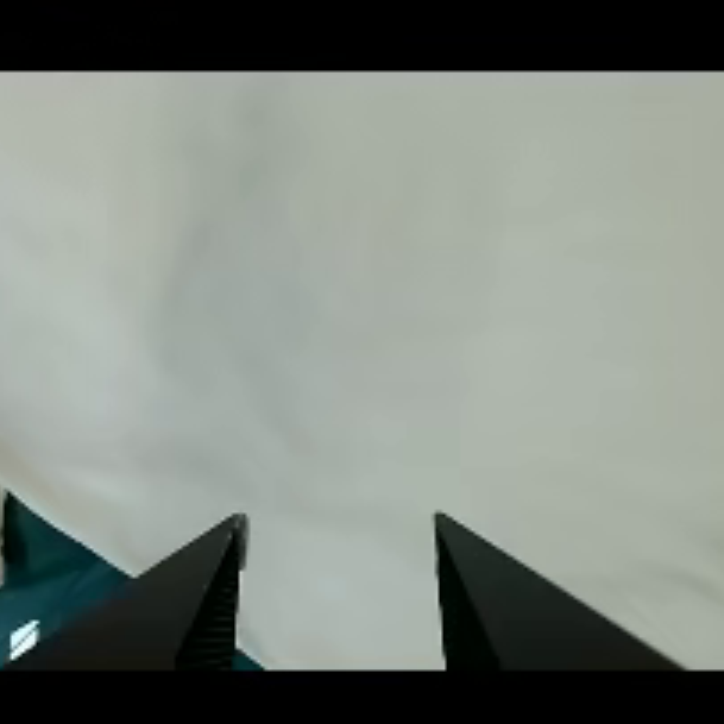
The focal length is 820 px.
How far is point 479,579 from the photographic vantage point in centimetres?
14.5

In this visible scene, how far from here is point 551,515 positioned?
31.4cm

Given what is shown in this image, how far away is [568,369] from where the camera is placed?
0.306 m

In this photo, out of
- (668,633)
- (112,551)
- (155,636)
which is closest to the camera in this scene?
(155,636)

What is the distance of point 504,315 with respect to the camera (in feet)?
1.033

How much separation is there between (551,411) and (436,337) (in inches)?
2.08

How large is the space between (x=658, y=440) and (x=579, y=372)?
3.5cm

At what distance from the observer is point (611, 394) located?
0.300 meters

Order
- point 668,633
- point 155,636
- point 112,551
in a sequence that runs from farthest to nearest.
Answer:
point 112,551
point 668,633
point 155,636

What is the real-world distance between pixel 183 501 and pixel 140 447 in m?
0.035

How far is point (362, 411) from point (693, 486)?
0.130 meters

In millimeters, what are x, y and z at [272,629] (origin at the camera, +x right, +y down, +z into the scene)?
(-43, 129, 384)

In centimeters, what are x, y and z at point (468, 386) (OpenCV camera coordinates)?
(4.2, 1.0, 32.5)

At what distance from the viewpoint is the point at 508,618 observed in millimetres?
131

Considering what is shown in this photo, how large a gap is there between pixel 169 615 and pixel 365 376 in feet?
0.771

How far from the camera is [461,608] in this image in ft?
0.515

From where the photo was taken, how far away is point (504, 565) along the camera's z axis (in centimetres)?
14.3

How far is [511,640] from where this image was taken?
128mm

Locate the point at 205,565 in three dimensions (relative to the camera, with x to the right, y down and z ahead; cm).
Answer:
(-2.6, 3.4, 13.4)

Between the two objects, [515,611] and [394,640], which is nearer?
[515,611]

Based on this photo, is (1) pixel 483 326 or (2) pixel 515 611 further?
(1) pixel 483 326

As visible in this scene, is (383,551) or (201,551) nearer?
(201,551)

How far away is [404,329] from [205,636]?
21.8 cm
